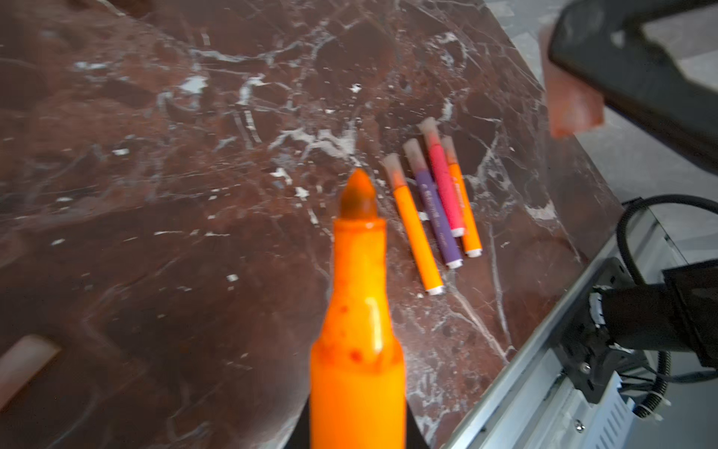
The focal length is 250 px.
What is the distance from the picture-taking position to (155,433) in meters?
0.139

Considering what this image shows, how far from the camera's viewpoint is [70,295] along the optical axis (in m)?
0.145

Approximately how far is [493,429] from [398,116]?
0.990ft

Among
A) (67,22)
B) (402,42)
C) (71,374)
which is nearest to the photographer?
(71,374)

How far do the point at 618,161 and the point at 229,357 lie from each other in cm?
67.5

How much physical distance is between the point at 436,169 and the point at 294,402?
25.6 cm

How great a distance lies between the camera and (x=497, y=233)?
0.296 metres

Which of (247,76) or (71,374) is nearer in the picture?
(71,374)

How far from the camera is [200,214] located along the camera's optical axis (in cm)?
18.4

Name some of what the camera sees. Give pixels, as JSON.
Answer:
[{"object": "uncapped orange pen", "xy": [356, 296]}]

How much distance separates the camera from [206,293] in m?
0.170

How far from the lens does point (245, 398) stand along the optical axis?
0.522ft

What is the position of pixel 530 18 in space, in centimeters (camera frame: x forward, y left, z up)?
(51.4, -35.2, 39.2)

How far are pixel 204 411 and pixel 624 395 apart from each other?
427 millimetres

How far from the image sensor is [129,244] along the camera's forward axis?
6.40 inches

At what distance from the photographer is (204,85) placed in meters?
0.218

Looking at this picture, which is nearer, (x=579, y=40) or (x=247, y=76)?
(x=579, y=40)

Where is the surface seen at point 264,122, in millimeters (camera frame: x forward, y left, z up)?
(229, 84, 86)
